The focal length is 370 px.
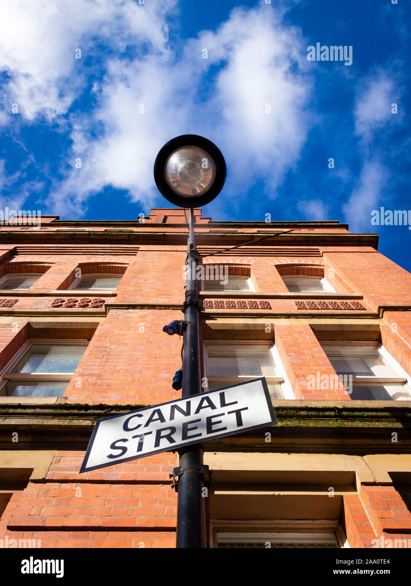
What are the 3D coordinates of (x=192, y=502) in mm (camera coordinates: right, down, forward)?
(-81, 1254, 2242)

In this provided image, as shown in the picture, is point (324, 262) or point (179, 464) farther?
point (324, 262)

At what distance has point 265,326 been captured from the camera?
8031 mm

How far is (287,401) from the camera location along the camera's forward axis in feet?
18.0

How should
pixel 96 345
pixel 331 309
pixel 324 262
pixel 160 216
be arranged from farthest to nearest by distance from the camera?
pixel 160 216 → pixel 324 262 → pixel 331 309 → pixel 96 345

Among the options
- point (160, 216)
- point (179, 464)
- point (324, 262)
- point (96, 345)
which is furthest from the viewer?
point (160, 216)

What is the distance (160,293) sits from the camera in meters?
9.00

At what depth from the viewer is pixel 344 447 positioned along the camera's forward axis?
200 inches

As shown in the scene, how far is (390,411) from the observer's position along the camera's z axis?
5.23 metres

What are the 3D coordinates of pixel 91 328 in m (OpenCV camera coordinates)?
(-2.45, 0.76, 8.02)

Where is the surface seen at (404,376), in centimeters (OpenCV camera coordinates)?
(375, 157, 703)

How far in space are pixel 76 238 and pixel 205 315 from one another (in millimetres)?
6684

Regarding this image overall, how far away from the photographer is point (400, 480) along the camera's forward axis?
482 cm

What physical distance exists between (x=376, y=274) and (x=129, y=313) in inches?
269

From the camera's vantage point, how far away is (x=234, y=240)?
13094mm

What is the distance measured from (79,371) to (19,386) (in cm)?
134

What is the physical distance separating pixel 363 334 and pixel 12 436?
6902 millimetres

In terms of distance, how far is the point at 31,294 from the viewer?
9234 millimetres

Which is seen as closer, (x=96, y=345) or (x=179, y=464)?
(x=179, y=464)

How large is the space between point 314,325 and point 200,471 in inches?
241

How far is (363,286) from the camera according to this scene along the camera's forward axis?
9.64 m

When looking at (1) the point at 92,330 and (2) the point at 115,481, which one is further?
(1) the point at 92,330
